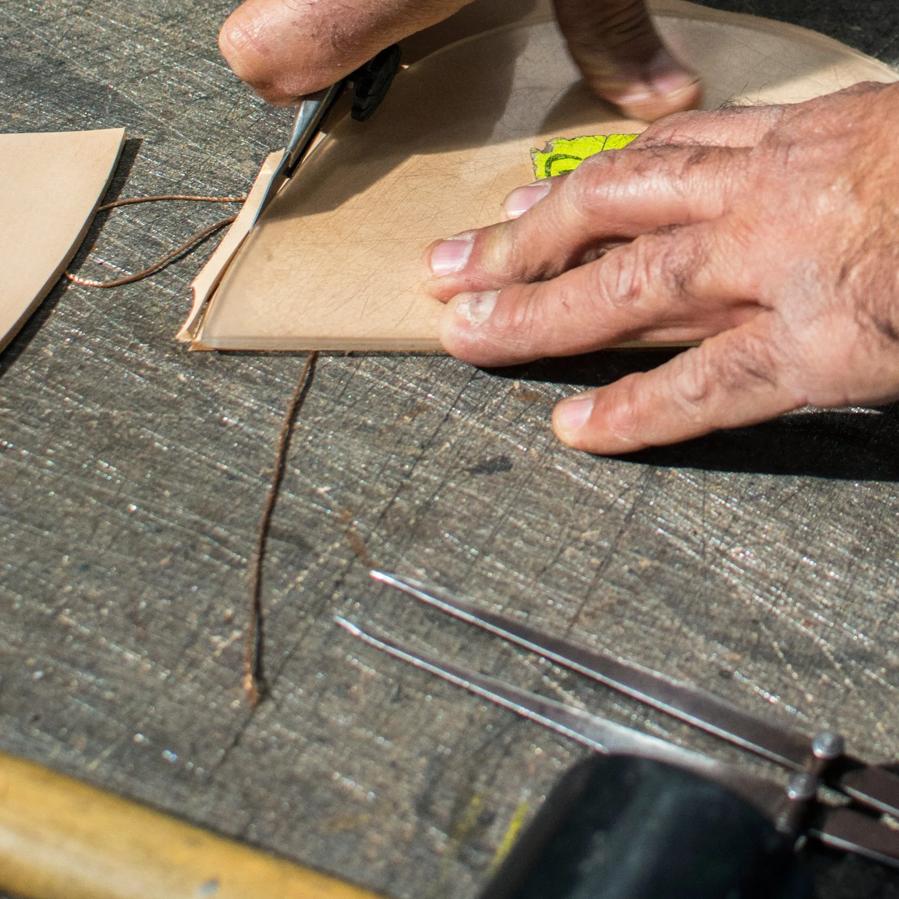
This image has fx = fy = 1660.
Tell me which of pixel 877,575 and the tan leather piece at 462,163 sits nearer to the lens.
Pixel 877,575

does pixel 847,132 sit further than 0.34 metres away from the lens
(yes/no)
Yes

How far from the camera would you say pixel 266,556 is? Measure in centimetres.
45.7 centimetres

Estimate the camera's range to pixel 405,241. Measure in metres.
0.522 metres

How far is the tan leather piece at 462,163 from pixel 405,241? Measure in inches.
1.6 inches

